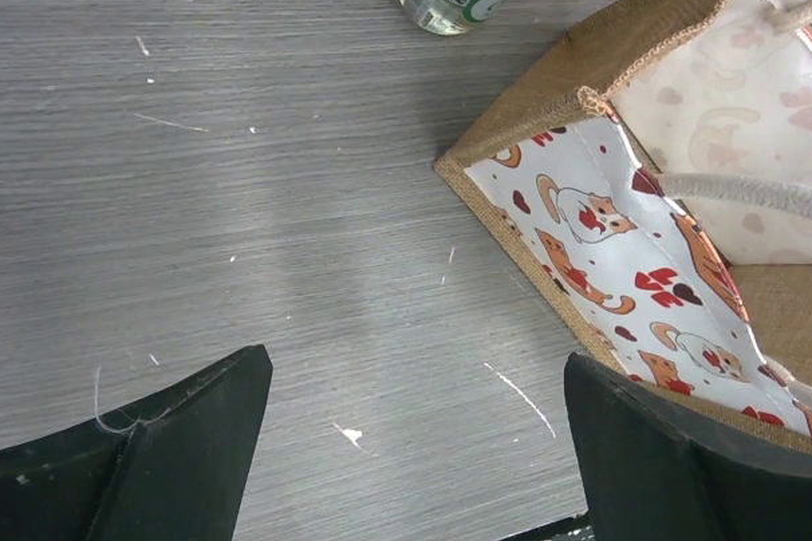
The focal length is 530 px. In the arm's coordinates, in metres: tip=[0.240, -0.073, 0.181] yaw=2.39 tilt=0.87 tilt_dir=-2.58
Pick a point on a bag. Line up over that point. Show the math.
Bag: at (689, 107)
Spot straight below the gripper: (333, 310)
Gap right in the image ≈ 0.207 m
Gap up in the image ≈ 0.126 m
Image right, in the arm's axes = (cos(yaw), sin(yaw)) = (cos(2.39), sin(2.39)) = (-0.731, 0.683)
Image up, in the arm's axes = (-sin(yaw), cos(yaw)) = (-0.683, -0.731)
Move = gap right × image right + gap up × image up = 0.207 × (-0.731, 0.683) + 0.126 × (-0.683, -0.731) = (-0.237, 0.049) m
Target = tip + move = (0.240, -0.073) + (-0.237, 0.049) = (0.003, -0.024) m
Length of the move = √((-0.237)² + 0.049²) = 0.242 m
Lined up before moving (within 0.02 m)? 0.242 ≥ 0.02, so no
